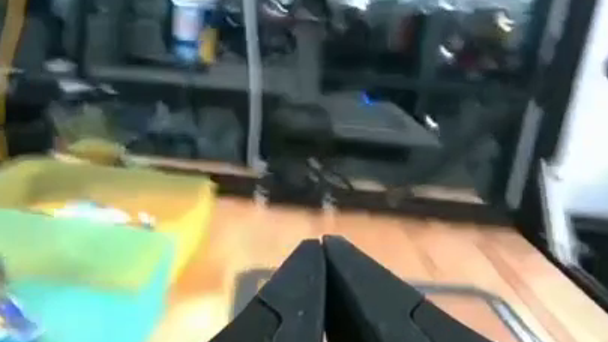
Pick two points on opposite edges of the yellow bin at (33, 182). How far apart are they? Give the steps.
True span ≈ 26.8 cm
Opposite edges: (7, 163), (206, 234)
Apparent span = √((206 − 7)² + (234 − 163)²) = 211 px
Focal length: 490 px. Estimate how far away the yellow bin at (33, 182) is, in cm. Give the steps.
Distance from the camera = focal length × true span / apparent span = 490 × 26.8 / 211 = 62.2 cm
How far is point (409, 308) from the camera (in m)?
0.07
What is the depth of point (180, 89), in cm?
107.5
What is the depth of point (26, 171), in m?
0.64
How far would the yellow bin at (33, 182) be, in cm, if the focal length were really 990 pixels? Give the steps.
Distance from the camera = focal length × true span / apparent span = 990 × 26.8 / 211 = 125.7 cm
